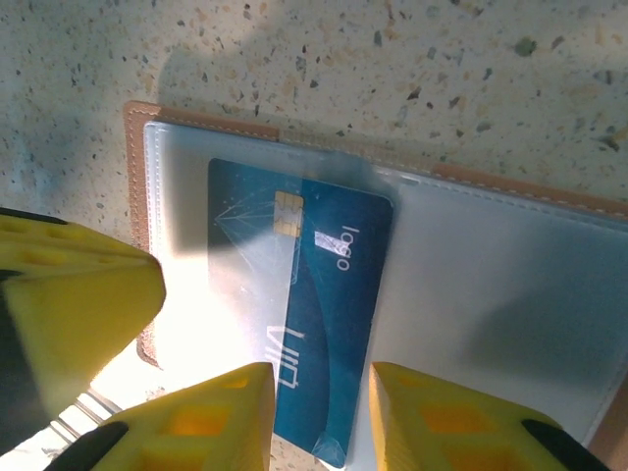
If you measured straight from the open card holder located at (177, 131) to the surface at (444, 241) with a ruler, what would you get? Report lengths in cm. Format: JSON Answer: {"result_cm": 8.7}
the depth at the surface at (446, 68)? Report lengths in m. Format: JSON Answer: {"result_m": 0.083}
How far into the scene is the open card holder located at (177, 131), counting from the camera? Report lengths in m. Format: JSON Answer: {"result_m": 0.121}
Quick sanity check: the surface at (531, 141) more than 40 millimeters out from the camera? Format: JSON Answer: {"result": true}
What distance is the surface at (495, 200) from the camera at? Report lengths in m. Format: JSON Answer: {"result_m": 0.083}
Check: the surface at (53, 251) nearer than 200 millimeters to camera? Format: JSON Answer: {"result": true}
